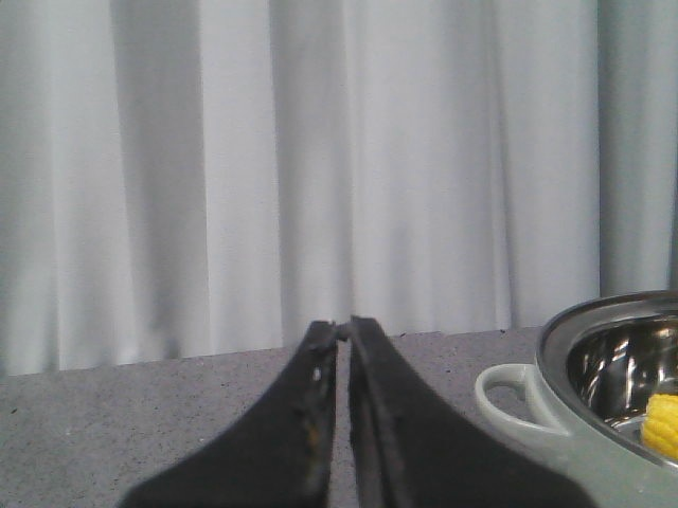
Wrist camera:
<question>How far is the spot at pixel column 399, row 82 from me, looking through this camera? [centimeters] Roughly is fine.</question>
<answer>Approximately 62 centimeters.</answer>
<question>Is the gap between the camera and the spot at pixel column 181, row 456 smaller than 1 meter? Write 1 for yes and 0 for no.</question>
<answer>1</answer>
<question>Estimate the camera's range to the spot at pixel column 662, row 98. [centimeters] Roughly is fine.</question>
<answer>Approximately 63 centimeters.</answer>
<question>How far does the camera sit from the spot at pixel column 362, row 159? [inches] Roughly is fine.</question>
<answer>Approximately 25 inches.</answer>
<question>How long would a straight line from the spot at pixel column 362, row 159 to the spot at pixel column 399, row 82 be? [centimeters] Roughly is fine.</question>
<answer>Approximately 10 centimeters.</answer>
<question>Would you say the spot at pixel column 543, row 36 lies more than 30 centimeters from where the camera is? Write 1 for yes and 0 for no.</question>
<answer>1</answer>
